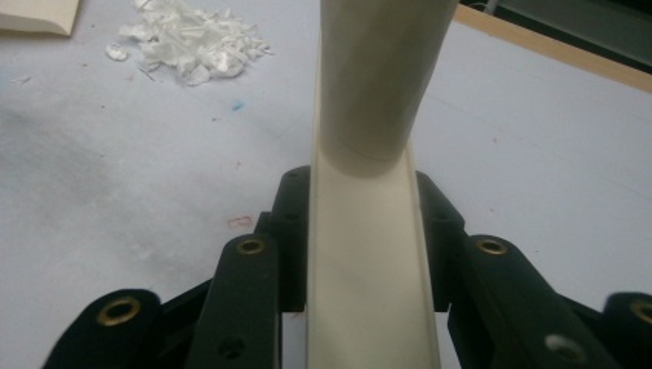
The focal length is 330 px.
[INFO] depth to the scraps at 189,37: 28 centimetres
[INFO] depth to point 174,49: 28 centimetres
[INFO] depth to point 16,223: 19 centimetres
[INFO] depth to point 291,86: 29 centimetres
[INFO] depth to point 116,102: 25 centimetres
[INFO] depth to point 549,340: 5 centimetres
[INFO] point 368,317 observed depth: 7 centimetres
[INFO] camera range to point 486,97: 30 centimetres
